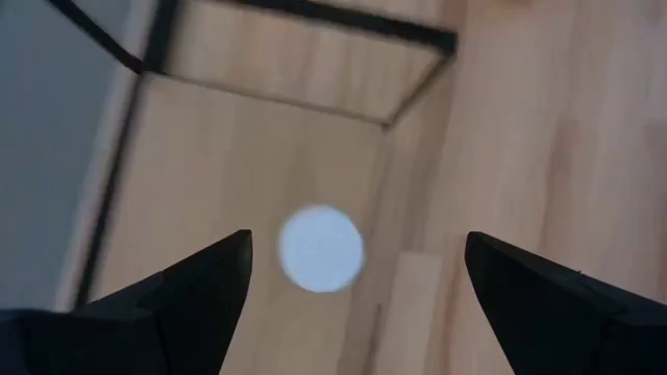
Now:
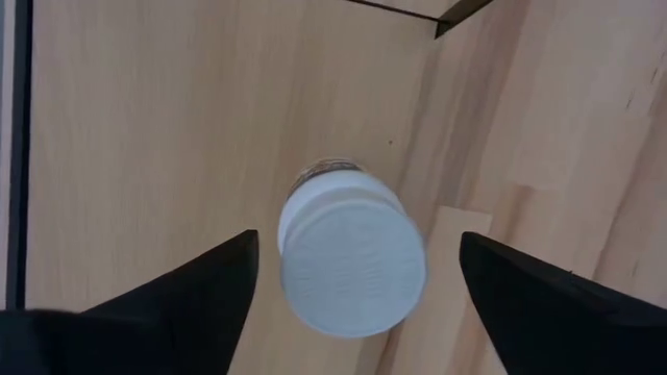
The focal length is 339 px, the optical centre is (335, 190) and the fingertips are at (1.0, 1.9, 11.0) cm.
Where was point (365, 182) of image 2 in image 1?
[341, 217]
